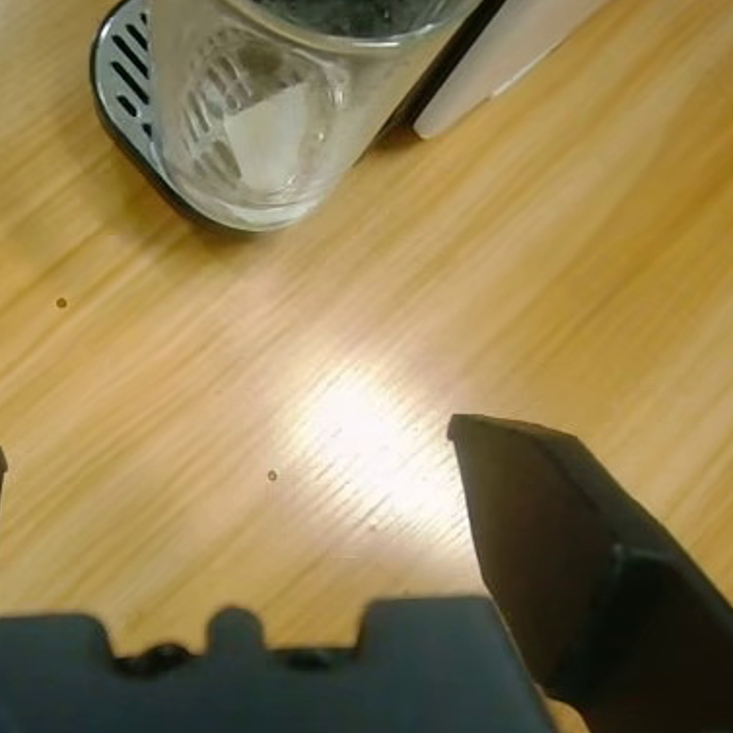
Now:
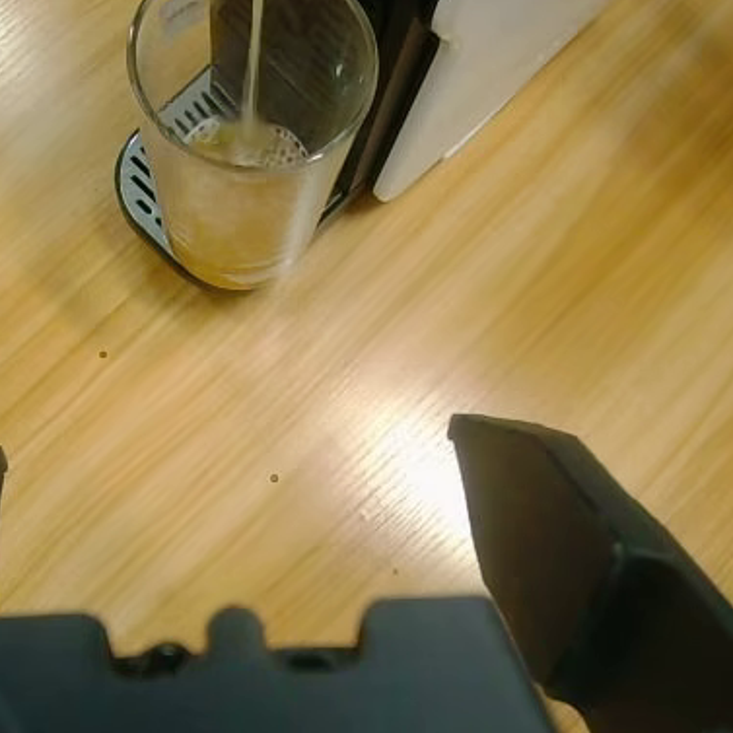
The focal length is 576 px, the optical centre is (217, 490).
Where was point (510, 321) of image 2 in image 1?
[551, 302]
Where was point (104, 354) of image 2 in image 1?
[63, 303]
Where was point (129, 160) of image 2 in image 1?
[110, 40]
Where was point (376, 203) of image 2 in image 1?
[413, 140]
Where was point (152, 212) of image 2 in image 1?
[138, 115]
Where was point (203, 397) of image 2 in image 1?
[189, 368]
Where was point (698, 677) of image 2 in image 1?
on the gripper
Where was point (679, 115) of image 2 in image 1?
out of view
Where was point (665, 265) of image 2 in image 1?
[715, 252]
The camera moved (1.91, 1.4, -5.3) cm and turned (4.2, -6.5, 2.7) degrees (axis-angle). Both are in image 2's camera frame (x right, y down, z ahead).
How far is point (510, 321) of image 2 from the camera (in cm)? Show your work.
Match in image 1: (551, 302)
Lens distortion: small
Without the rotation = (551, 302) rotated by (-4.2, 6.5, -2.7) degrees = (627, 318)
Parallax in x = 627 - 510 = 117 px
Pixels from centre = 627 - 217 = 410 px
Depth = (focal length * move right - pixels from centre * move ahead) / parallax = (576 * 1.91 - 410 * (-5.3)) / 117 = (1100.16 - (-2173)) / 117 = 3273.16 / 117 = 28.0 cm
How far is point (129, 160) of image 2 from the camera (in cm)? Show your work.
Match in image 1: (110, 40)
Lens distortion: small
Without the rotation = (110, 40) rotated by (-4.2, 6.5, -2.7) degrees = (162, 114)
Parallax in y = 114 - 160 = -46 px
Pixels from centre = 114 - 490 = -376 px
Depth = (focal length * move down - pixels from centre * move ahead) / parallax = (576 * 1.4 - (-376) * (-5.3)) / (-46) = (806.4 - 1992.8) / (-46) = -1186.4 / (-46) = 25.8 cm
